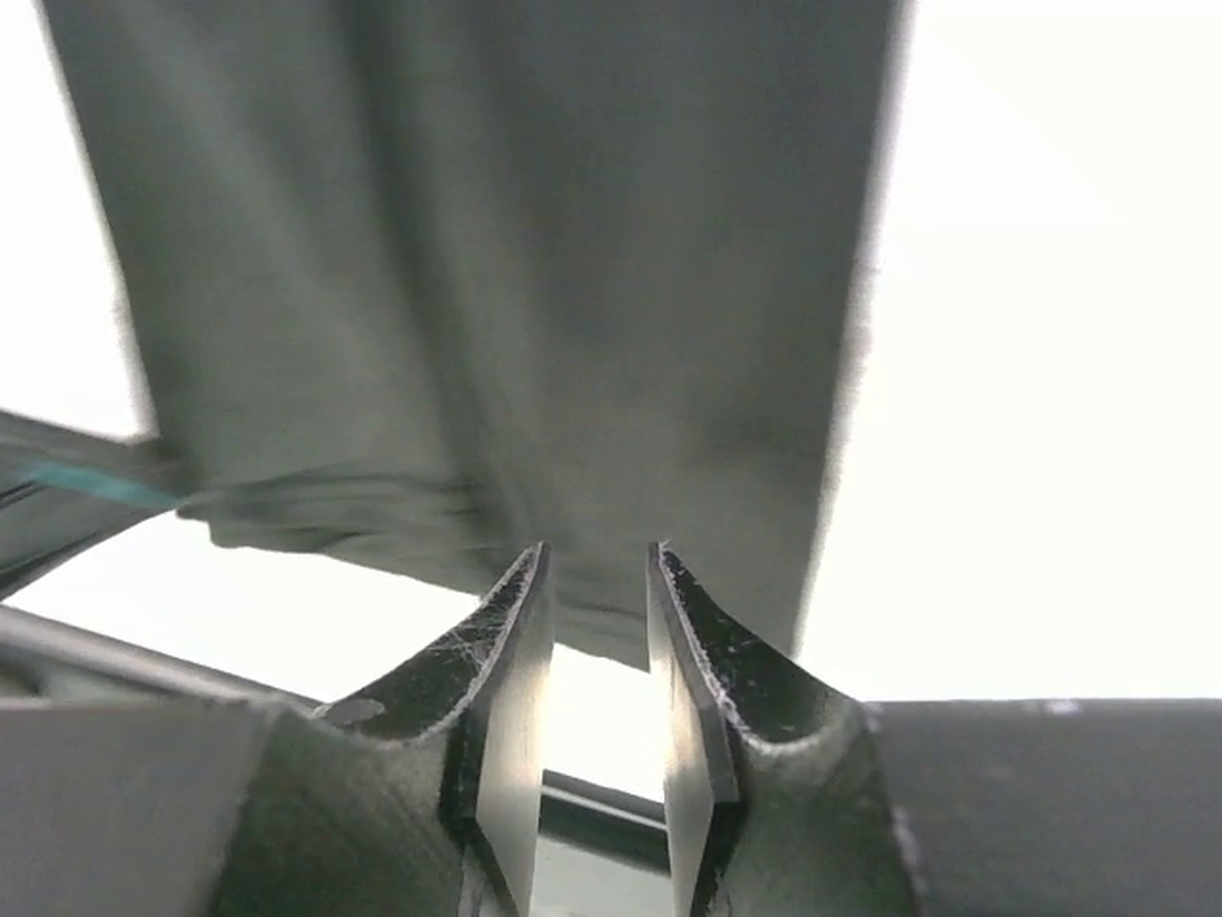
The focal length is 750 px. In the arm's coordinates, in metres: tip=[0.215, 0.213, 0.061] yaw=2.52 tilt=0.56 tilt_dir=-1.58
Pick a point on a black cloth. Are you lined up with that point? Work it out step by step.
Black cloth: pixel (489, 276)
Where the gripper would land: (666, 466)
Error right in the picture ≈ -0.047 m
Error up in the picture ≈ 0.046 m
Picture right, in the arm's axes = (cos(yaw), sin(yaw)) = (cos(2.52), sin(2.52)) = (-0.813, 0.582)
Picture up, in the arm's axes = (-sin(yaw), cos(yaw)) = (-0.582, -0.813)
Move = error right × picture right + error up × picture up = -0.047 × (-0.813, 0.582) + 0.046 × (-0.582, -0.813) = (0.011, -0.065) m
New position = tip + move = (0.215, 0.213) + (0.011, -0.065) = (0.226, 0.148) m
Length of the move = √(0.011² + (-0.065)²) = 0.066 m
Lined up (within 0.02 m)? 0.066 ≥ 0.02, so no
